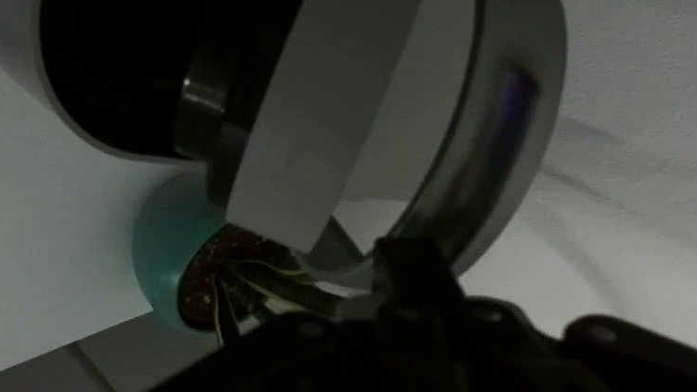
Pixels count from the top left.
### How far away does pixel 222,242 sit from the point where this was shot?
Approximately 57.0 cm

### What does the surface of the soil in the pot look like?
It is reddish brown and grainy, with lighter specks.

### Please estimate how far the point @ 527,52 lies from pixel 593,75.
Approximately 49.5 cm

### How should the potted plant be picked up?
Hold it by the sides of the pot and keep it upright so the soil doesn't spill.

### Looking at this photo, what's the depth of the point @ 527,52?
Approximately 18.1 cm

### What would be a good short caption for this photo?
Teal potted plant beside a curved appliance

